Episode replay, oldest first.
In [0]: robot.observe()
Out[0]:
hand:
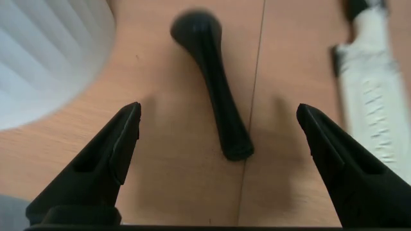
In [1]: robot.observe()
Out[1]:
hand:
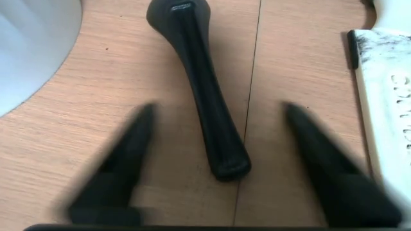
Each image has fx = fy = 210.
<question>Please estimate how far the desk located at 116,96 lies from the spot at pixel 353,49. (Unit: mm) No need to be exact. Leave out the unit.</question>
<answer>180</answer>
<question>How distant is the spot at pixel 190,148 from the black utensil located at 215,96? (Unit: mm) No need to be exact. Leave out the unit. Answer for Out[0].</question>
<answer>48</answer>
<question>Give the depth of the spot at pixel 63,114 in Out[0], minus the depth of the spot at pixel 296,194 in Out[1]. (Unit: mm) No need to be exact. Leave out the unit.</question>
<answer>50</answer>
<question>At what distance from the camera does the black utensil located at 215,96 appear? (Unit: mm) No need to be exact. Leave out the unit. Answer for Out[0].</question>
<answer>178</answer>
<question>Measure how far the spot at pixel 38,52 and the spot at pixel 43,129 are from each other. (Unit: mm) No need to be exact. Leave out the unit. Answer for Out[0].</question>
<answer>74</answer>
